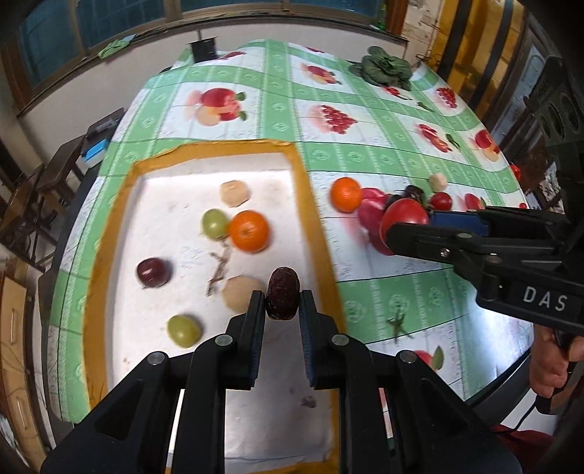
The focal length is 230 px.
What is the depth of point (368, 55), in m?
0.42
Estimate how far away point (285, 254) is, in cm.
20.2
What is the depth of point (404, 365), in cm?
6.0
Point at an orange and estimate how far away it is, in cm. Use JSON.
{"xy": [248, 228], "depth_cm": 17.9}
